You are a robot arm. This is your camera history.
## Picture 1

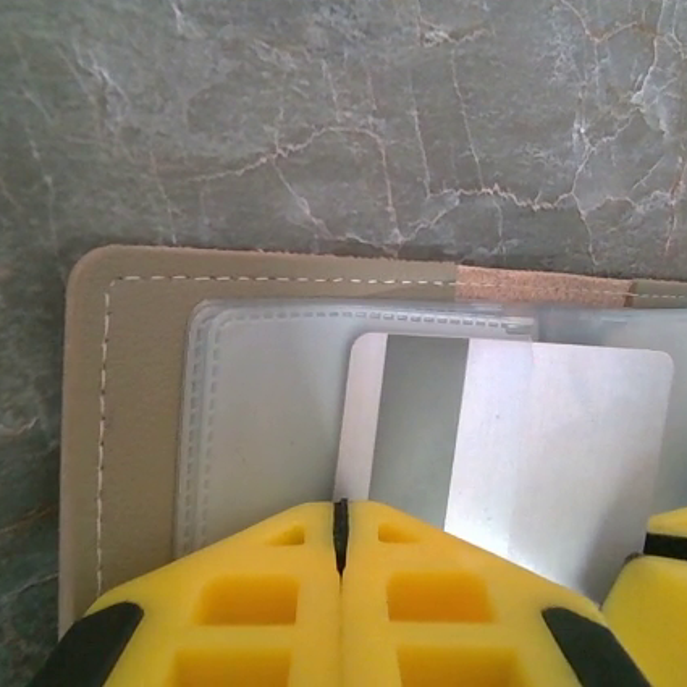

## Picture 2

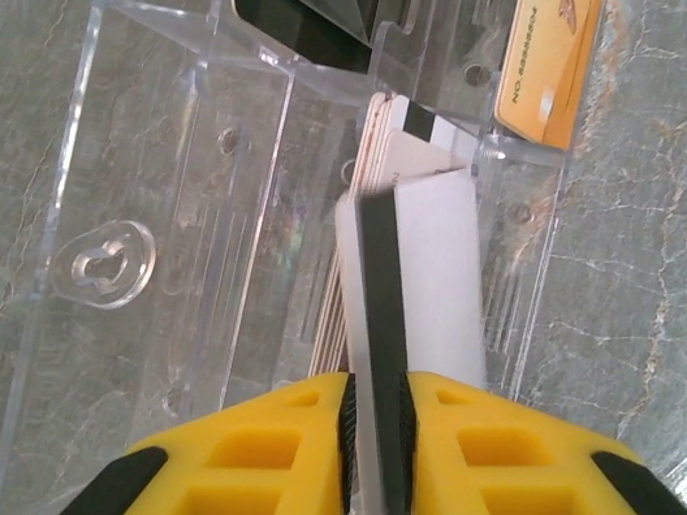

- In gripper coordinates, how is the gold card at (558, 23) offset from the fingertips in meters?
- Reaching the gold card at (558, 23) means the fingers travel 0.050 m to the right, 0.056 m up and 0.081 m forward.
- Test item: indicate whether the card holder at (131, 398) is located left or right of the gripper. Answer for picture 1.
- Aligning the TCP with the card holder at (131, 398) requires a shift to the left.
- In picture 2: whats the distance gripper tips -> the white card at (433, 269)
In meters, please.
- The Euclidean distance from the gripper fingertips to the white card at (433, 269) is 0.035 m.
